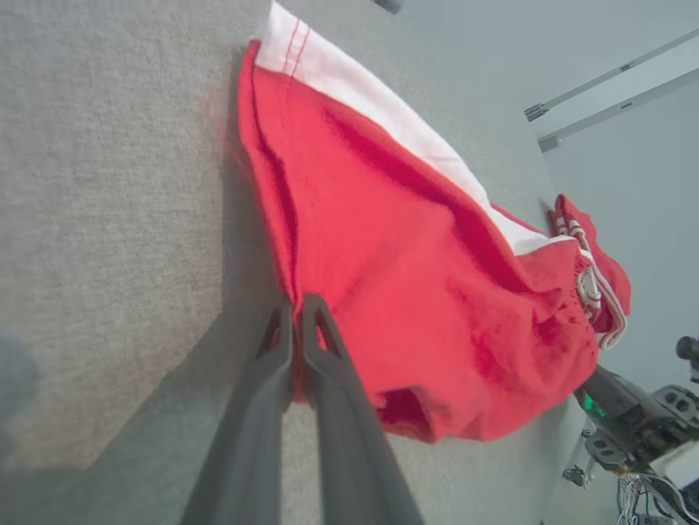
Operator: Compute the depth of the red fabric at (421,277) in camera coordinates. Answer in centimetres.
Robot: 18.0
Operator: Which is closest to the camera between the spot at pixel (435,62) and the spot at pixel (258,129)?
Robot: spot at pixel (258,129)
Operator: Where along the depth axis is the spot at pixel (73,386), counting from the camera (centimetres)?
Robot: 8.2
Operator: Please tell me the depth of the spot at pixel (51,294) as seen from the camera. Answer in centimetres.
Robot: 8.3
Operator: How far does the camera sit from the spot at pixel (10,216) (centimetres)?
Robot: 8.0
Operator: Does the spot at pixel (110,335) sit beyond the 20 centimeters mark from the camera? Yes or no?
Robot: no
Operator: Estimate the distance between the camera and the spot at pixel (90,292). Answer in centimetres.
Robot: 9.0
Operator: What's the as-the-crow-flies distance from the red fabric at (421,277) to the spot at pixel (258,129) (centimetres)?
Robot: 10.1
